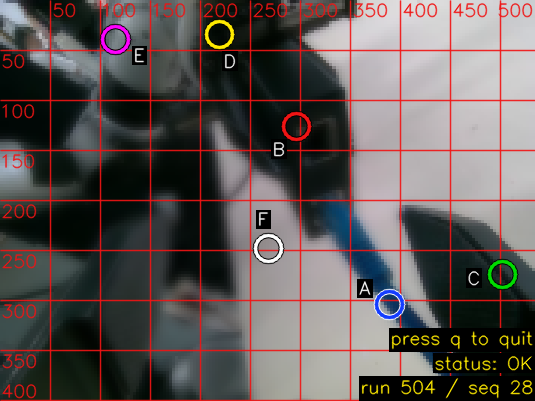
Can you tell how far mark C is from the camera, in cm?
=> 6.1 cm
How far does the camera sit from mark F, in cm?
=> 30.2 cm
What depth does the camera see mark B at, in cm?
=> 9.8 cm
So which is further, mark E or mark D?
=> mark E
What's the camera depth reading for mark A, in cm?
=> 9.0 cm
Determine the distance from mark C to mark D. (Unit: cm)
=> 11.9 cm
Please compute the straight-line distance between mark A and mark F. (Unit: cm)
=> 21.5 cm
